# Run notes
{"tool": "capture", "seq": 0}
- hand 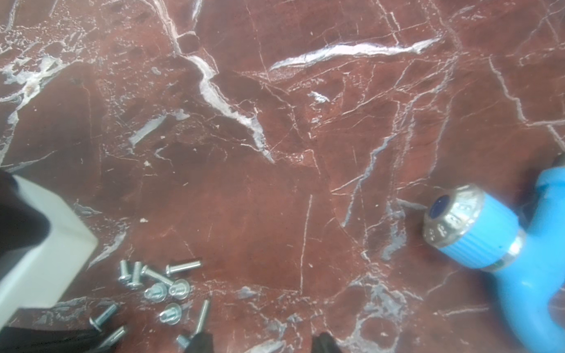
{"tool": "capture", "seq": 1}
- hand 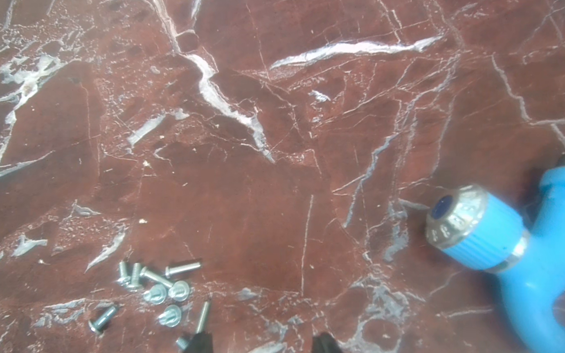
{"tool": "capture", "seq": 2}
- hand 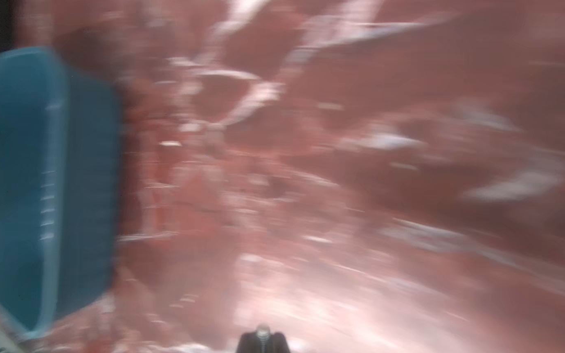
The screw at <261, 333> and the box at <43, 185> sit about 37.6 cm from each other.
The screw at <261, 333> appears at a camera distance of 9.0 cm.
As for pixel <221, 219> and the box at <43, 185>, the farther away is the box at <43, 185>.
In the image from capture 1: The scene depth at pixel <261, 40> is 23.0 cm.
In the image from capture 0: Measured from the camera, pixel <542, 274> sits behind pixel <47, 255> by 7.7 cm.
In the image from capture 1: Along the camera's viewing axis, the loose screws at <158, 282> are 17.2 cm out.
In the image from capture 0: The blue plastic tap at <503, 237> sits 14.8 cm from the camera.
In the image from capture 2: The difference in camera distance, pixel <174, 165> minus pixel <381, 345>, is 7.5 cm.
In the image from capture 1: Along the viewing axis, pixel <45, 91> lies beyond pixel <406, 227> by 3.5 cm.
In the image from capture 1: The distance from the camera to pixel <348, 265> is 17.7 cm.
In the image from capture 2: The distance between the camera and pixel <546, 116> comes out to 14.2 cm.
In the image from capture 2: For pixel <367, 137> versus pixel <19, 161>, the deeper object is pixel <19, 161>.
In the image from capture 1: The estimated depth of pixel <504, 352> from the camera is 16.2 cm.
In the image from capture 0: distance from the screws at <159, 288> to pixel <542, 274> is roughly 21.6 cm
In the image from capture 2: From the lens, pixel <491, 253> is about 14.8 cm away.
